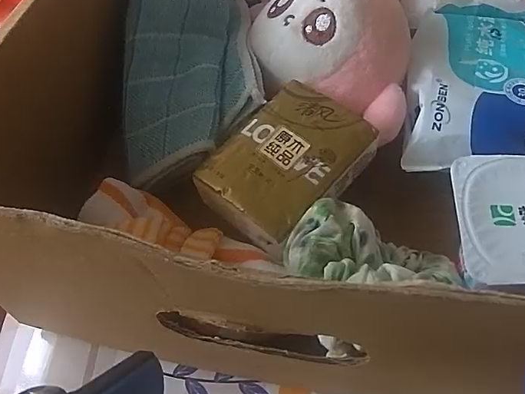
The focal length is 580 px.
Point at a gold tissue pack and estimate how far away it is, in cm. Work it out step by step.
Position in the image: (283, 161)
Edges: (229, 222), (343, 104)
Span in pixels = sqrt((343 - 229)^2 + (222 - 104)^2) = 164 px
True span: about 7.9 cm
Depth = focal length * true span / span in pixels = 580 * 7.9 / 164 = 27.9 cm
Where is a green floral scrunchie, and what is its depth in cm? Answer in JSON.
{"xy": [356, 246], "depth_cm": 23.6}
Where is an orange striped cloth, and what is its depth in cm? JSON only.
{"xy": [156, 226], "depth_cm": 25.9}
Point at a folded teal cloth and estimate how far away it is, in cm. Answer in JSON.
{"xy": [179, 54], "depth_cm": 31.1}
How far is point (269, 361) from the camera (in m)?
0.235
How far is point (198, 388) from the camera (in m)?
0.264
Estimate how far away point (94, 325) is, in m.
0.244
